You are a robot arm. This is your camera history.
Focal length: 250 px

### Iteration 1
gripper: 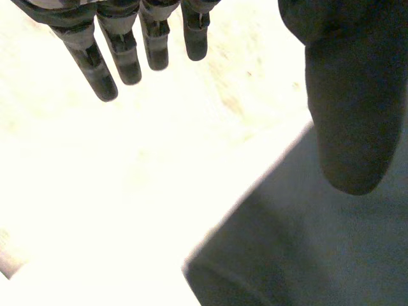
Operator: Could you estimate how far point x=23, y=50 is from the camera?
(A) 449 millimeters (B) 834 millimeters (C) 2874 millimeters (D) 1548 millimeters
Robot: (A) 449 millimeters

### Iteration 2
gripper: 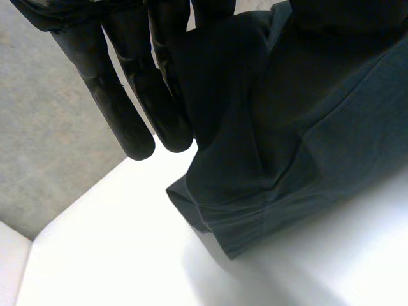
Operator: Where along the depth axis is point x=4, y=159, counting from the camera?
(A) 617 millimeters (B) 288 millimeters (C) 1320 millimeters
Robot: (A) 617 millimeters

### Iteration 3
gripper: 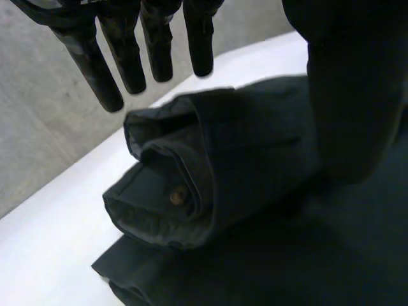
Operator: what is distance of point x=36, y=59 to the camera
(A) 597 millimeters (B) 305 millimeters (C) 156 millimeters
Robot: (A) 597 millimeters
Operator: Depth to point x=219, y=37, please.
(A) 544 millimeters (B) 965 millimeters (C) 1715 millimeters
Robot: (B) 965 millimeters
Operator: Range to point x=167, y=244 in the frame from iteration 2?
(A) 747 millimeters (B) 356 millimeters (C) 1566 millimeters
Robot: (B) 356 millimeters
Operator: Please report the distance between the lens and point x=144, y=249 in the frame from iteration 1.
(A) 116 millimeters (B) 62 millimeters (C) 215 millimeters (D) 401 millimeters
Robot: (D) 401 millimeters
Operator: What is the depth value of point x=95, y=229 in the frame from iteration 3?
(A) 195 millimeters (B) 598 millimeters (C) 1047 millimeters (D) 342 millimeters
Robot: (D) 342 millimeters
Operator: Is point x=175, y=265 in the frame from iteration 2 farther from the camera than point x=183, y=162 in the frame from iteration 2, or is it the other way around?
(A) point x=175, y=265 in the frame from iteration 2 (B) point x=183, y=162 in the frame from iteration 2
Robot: (B) point x=183, y=162 in the frame from iteration 2
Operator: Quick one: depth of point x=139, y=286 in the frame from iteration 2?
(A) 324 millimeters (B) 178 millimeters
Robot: (A) 324 millimeters
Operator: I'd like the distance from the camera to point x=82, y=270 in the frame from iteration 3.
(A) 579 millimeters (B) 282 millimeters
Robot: (B) 282 millimeters
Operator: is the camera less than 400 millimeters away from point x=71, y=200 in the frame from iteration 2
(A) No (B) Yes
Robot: (A) No
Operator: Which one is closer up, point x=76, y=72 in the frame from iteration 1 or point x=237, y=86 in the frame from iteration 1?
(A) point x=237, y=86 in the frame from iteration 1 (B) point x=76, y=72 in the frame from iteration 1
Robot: (B) point x=76, y=72 in the frame from iteration 1
